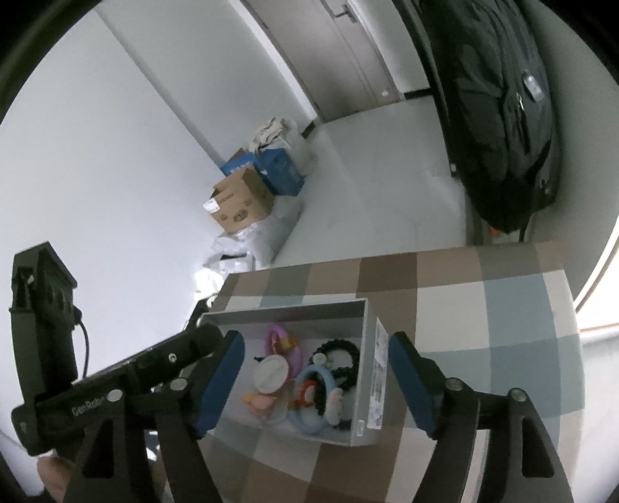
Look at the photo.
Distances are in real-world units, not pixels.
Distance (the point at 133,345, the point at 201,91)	141.8 cm
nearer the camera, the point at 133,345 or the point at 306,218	the point at 133,345
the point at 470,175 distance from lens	33.4 cm
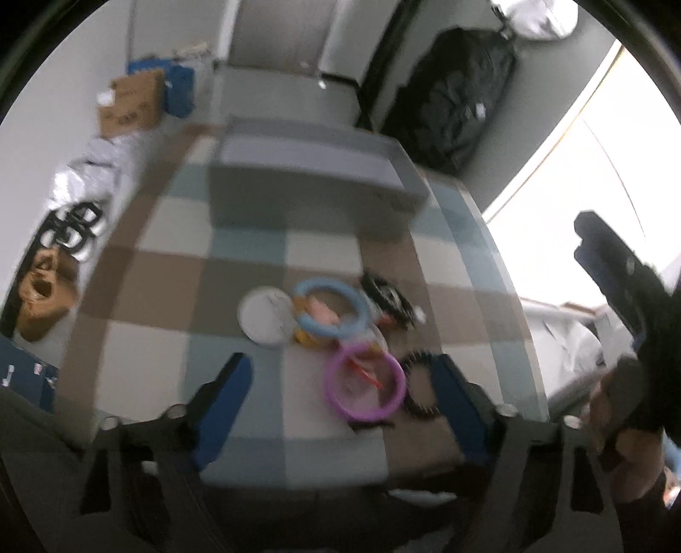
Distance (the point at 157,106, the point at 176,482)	116.3 cm
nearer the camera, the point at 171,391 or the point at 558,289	the point at 171,391
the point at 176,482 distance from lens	4.0 cm
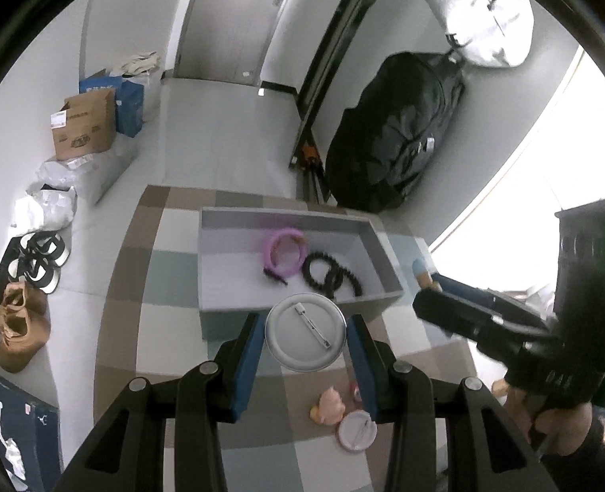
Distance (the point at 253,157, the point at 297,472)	121.1 cm
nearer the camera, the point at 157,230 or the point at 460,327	the point at 460,327
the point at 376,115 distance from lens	46.6 cm
